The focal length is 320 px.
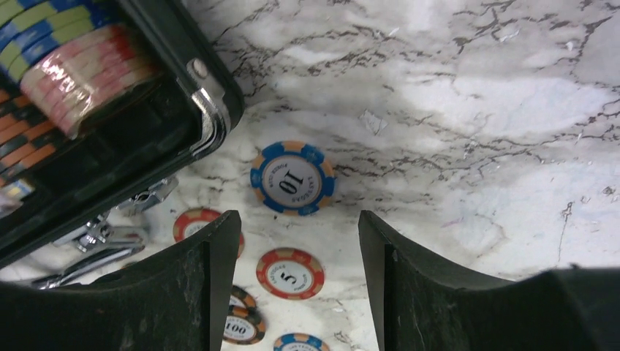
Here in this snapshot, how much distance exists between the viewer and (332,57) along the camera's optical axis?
121 mm

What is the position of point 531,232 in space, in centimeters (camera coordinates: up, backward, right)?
(-2.6, -15.1, 10.6)

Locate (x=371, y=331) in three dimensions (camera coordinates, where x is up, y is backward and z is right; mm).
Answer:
(-100, -204, 39)

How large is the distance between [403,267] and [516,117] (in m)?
0.086

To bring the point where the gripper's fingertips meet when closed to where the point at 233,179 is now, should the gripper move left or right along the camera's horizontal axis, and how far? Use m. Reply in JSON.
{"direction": "left", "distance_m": 0.033}

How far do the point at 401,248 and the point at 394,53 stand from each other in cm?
7.1

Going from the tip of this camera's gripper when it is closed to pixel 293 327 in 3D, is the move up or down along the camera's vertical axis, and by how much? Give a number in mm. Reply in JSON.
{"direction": "down", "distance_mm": 82}

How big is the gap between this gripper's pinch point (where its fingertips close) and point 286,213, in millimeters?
14

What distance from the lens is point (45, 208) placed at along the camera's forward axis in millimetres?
125

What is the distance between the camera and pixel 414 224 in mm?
157

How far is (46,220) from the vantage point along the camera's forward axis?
0.125 m

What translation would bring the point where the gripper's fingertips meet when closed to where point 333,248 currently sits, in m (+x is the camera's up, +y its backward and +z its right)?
(-0.020, -0.022, 0.017)

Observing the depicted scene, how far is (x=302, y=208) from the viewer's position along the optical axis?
159mm

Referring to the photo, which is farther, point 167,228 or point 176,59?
point 167,228

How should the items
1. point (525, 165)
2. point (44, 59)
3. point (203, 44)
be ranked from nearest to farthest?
point (44, 59) → point (203, 44) → point (525, 165)

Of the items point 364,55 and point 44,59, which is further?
point 364,55

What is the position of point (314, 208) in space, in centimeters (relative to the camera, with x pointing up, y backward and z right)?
(-1.6, -15.8, 0.1)

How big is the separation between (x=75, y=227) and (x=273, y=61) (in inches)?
4.24

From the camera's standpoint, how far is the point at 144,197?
125 millimetres

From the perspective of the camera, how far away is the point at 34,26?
8.2 cm

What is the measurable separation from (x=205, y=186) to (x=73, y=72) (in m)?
0.081

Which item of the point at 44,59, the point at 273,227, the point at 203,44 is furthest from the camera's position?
the point at 273,227

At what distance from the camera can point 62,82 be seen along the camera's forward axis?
8.8 cm

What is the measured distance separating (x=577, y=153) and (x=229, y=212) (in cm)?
14.8

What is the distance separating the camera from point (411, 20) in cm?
11.2

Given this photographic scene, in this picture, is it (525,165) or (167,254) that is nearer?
(167,254)

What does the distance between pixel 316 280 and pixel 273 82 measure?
113 millimetres
